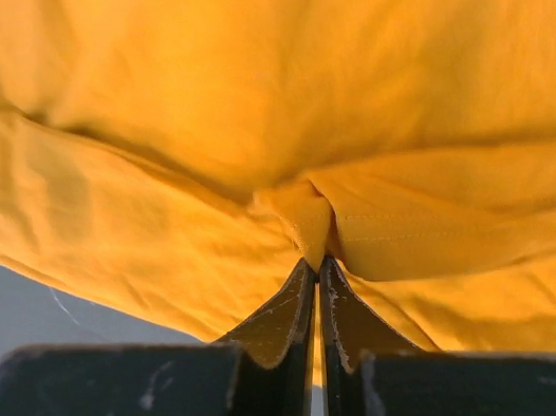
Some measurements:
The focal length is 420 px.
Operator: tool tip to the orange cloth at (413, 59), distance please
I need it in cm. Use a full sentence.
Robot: The gap from the gripper tips to the orange cloth at (413, 59) is around 8.0 cm.
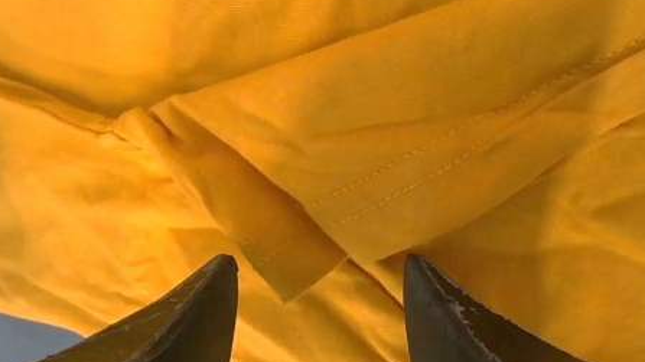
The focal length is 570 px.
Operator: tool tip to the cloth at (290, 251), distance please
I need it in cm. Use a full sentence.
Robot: The gap from the gripper tips to the cloth at (290, 251) is around 0.9 cm.
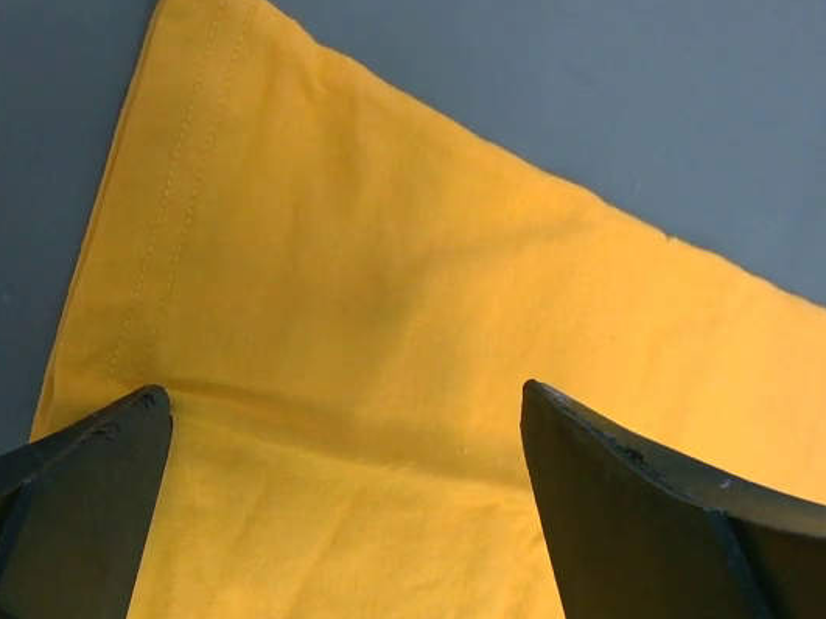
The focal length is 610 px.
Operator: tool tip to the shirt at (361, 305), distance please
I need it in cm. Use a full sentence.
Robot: The gap from the gripper tips to the shirt at (361, 305) is around 3.6 cm.
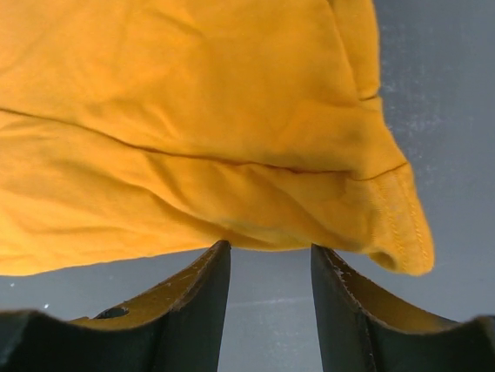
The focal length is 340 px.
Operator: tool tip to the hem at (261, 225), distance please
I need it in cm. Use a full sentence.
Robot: The gap from the gripper tips to the hem at (261, 225) is around 1.8 cm.
